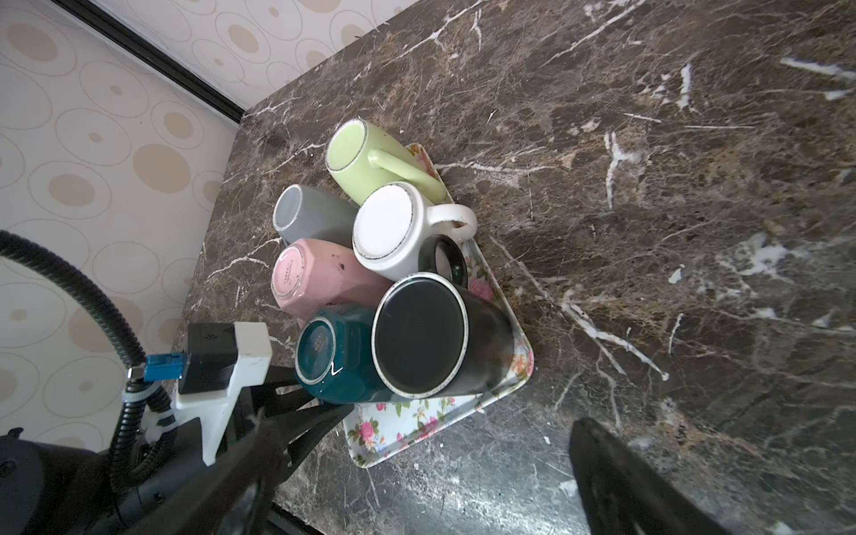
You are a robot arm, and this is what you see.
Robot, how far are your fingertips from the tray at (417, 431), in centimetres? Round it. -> The gap between the jaw tips and the tray at (417, 431) is about 22 centimetres.
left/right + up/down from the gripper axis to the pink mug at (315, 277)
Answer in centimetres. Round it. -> To line the gripper up with the pink mug at (315, 277) in its own frame, it should move 10 centimetres to the left and 4 centimetres down.
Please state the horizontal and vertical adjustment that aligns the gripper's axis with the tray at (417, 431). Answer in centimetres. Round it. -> The in-plane displacement from the gripper axis to the tray at (417, 431) amounts to 1 centimetre to the left and 18 centimetres down.
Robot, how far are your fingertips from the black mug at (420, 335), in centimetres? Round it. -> The gap between the jaw tips and the black mug at (420, 335) is about 11 centimetres.
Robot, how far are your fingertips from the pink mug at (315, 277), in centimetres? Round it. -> The gap between the jaw tips and the pink mug at (315, 277) is about 21 centimetres.
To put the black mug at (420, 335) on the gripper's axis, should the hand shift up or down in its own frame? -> For pointing at the black mug at (420, 335), the required vertical shift in the tool frame is down.
